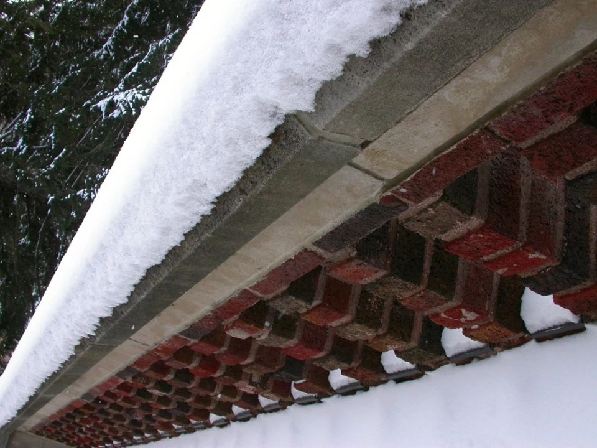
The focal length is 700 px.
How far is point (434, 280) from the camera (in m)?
1.211
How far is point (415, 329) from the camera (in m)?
1.407
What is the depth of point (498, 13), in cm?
76.9
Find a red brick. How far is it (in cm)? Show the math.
Location: (449, 167)
Endpoints: (397, 196), (498, 138)
Size in pixels = √((498 - 397)² + (196 - 138)²) = 116 px
True size ≈ 16.0 cm
Distance = focal length × true size / size in pixels = 700 × 16.0 / 116 = 96.6 cm
